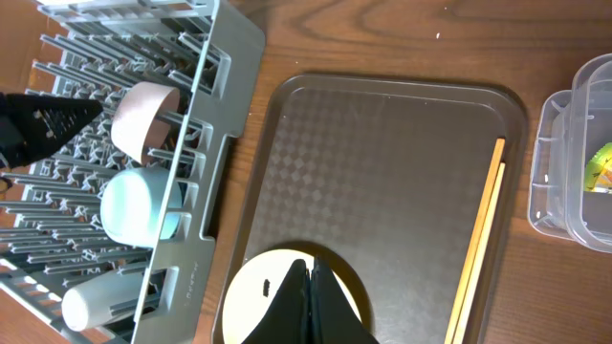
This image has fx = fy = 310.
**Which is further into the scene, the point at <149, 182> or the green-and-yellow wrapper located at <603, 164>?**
the point at <149, 182>

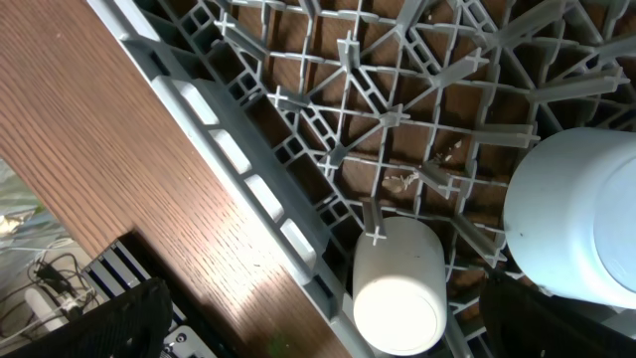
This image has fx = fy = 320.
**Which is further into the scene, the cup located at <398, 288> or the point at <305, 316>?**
the point at <305, 316>

